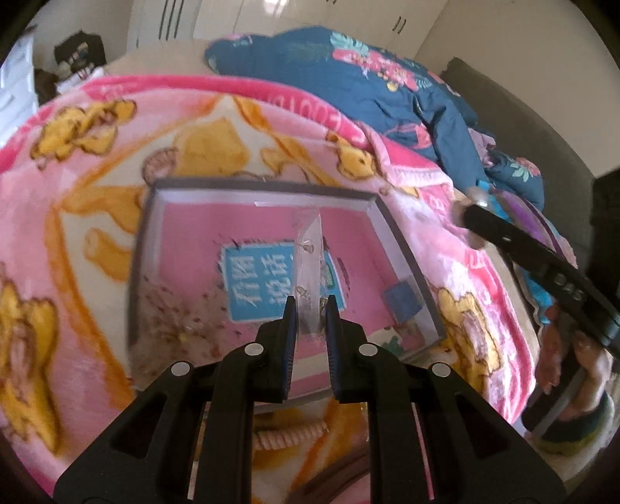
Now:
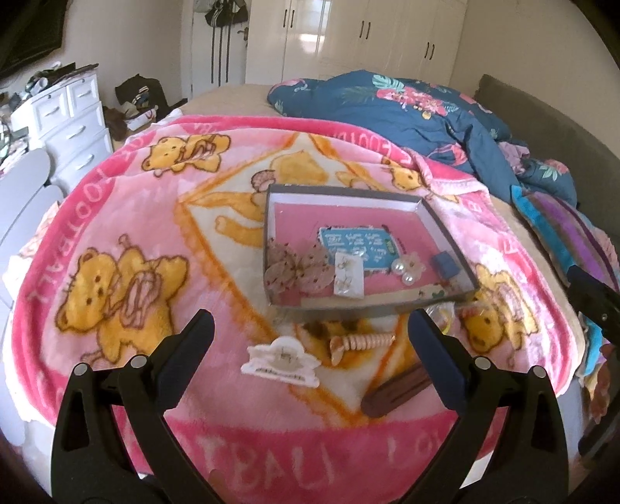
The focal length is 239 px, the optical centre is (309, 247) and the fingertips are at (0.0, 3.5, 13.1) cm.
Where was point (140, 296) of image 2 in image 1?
[18, 360]
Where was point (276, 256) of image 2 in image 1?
[148, 312]
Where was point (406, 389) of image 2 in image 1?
[339, 483]
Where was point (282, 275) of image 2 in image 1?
[154, 356]
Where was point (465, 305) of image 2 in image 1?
[427, 362]
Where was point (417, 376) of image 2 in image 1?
[356, 467]
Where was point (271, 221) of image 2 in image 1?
[153, 239]
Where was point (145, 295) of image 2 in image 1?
[22, 360]
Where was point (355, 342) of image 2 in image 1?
[269, 442]
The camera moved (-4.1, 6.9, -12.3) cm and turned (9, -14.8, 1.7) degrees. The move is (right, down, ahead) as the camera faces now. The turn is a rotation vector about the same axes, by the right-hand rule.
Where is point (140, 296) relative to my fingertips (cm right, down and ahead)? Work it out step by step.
Same point in image 1: (18, 360)
Lens distortion: too large to triangulate
Depth by eye ~ 23.5 cm
Right of the camera ~ -20.7 cm
Down from the camera ~ 6.0 cm
From the fingertips = (right, down, depth) - fingertips = (-20.7, 6.0, 23.5) - (0.0, 3.5, 13.1) = (-20.7, 2.5, 10.4) cm
Is that point where the fingertips would close? no
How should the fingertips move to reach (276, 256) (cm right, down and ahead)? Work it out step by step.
Same point in image 1: (148, 312)
Lens distortion: too large to triangulate
Depth by eye ~ 29.2 cm
Right of the camera ~ -4.2 cm
Down from the camera ~ 1.1 cm
From the fingertips = (right, down, depth) - fingertips = (-4.2, 1.1, 29.2) - (0.0, 3.5, 13.1) = (-4.2, -2.4, 16.1) cm
Is that point where the fingertips would close? no
